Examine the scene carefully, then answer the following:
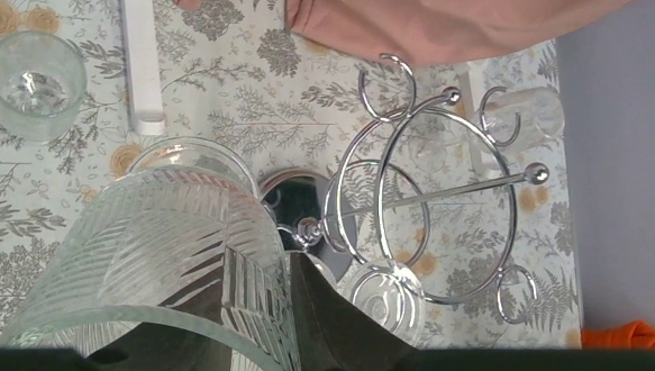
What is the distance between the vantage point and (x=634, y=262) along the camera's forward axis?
0.852 m

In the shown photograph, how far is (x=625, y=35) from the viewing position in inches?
35.33

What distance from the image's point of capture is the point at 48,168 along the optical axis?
16.74 inches

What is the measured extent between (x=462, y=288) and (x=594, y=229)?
359mm

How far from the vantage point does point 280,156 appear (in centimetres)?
56.7

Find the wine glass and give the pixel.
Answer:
[164,261]

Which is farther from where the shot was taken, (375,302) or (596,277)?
(596,277)

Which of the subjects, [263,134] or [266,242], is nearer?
[266,242]

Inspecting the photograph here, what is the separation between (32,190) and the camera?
1.359 ft

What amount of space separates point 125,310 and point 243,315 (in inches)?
0.92

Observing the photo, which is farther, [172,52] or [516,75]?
[516,75]

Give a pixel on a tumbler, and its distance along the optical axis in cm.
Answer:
(36, 83), 40.5 cm

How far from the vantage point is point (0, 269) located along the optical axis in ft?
1.283

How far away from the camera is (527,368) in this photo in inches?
1.37

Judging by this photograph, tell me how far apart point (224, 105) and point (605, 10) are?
0.411 meters

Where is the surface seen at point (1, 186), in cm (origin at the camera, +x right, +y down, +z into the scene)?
(-29.3, 0.0, 40.1)

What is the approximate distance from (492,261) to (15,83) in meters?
0.652

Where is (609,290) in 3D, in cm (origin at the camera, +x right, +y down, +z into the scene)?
(48.0, 18.1, 88.1)

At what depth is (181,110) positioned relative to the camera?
508mm
